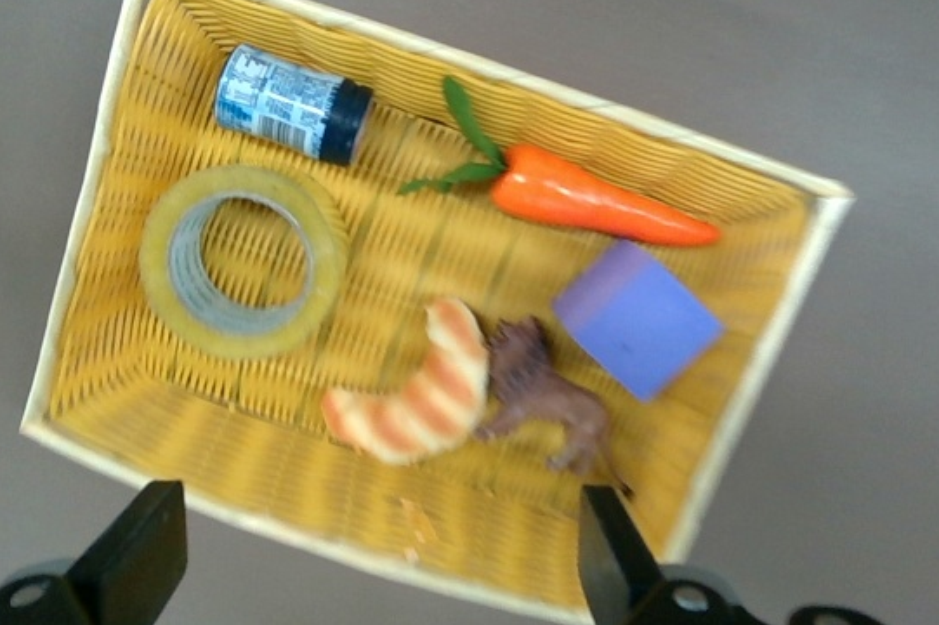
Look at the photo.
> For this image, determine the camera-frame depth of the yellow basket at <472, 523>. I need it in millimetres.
~429 mm.
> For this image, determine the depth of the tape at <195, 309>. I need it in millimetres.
~387 mm.
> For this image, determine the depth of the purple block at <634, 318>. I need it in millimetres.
~368 mm.
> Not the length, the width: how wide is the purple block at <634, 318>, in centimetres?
~7.6 cm.
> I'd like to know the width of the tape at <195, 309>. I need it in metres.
~0.111 m.
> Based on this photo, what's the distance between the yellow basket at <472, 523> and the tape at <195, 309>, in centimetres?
~21.9 cm.
